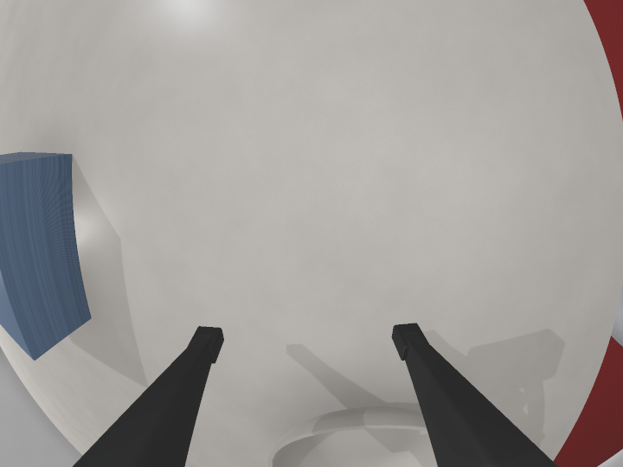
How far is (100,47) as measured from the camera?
0.11m

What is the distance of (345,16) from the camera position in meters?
0.10

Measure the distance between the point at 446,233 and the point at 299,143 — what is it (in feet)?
0.26

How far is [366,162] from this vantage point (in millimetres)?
115

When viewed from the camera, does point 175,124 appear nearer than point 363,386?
Yes

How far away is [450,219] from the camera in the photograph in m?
0.12

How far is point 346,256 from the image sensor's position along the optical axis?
12.8cm

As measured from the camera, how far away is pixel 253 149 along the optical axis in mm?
120

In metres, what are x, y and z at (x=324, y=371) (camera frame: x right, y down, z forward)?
(0.008, 0.081, 0.149)

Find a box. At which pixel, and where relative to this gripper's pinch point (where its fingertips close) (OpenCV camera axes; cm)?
[39,252], offset (-18.1, -2.9, 1.4)

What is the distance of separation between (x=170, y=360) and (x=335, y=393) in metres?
0.12

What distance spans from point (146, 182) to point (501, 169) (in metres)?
0.18

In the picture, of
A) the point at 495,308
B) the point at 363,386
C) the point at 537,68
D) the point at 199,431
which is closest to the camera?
the point at 537,68

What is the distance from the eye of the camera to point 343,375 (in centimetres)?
14.8

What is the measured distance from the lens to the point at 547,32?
0.256 feet

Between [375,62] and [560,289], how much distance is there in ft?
0.52

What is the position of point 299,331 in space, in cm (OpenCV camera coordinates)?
(-0.6, 5.3, 14.4)
